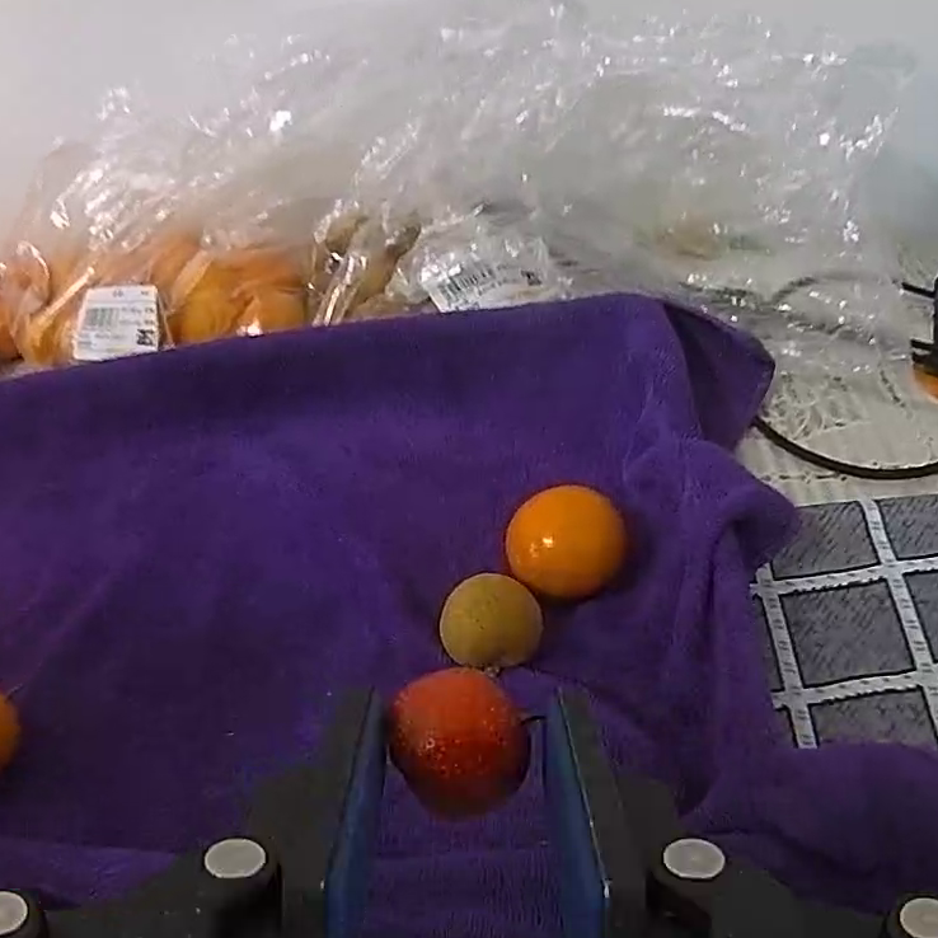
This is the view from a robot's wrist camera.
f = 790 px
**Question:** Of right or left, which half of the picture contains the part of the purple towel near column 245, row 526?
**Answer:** left

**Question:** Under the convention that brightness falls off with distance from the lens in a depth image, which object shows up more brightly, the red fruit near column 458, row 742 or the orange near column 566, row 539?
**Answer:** the red fruit

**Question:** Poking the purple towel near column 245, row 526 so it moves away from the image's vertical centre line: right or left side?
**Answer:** right

